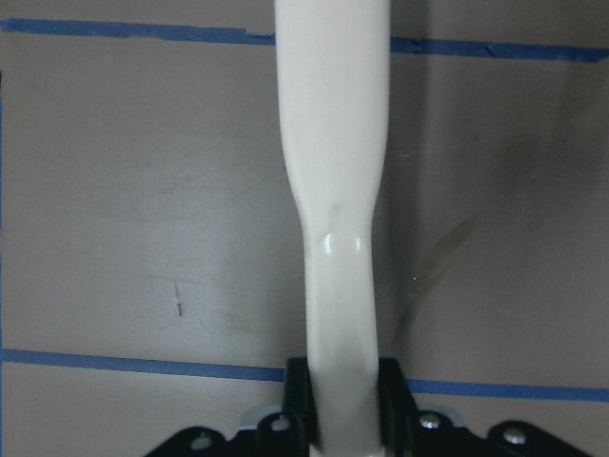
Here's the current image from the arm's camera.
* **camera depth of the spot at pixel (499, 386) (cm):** 32
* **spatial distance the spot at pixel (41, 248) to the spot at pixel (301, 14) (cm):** 27
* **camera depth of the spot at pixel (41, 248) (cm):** 32
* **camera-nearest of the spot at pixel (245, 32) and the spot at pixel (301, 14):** spot at pixel (301, 14)
